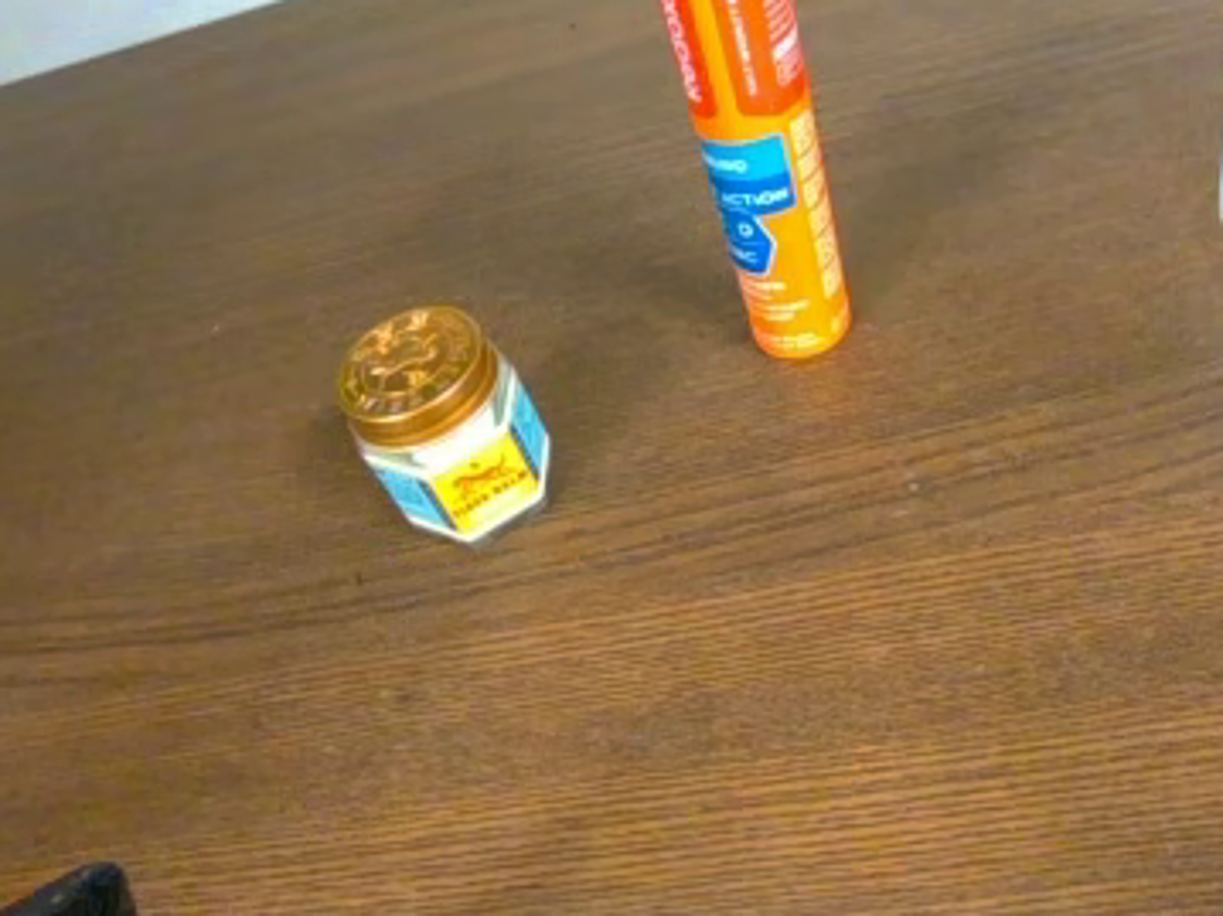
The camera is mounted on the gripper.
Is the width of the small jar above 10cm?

nope

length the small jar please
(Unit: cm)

5.9

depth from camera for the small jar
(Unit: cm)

26.2

